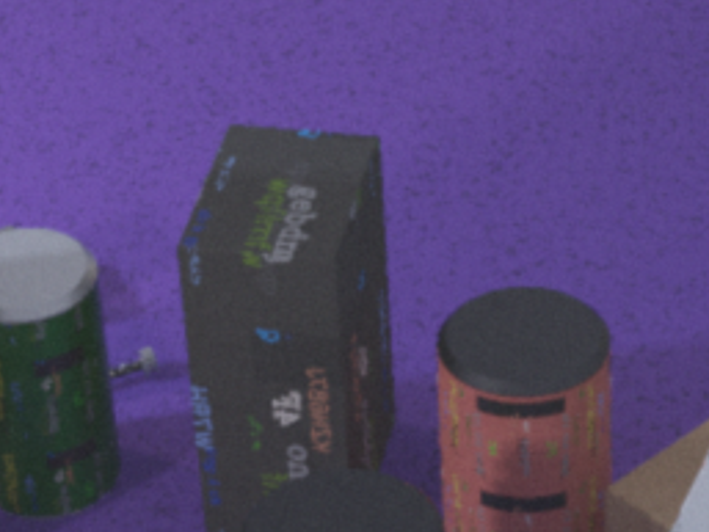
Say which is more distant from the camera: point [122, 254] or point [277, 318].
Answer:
point [122, 254]
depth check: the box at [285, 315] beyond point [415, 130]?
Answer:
no
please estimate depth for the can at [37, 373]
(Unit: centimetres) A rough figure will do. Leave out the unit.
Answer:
142
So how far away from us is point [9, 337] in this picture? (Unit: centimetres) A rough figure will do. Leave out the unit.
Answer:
140
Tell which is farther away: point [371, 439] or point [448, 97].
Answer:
point [448, 97]
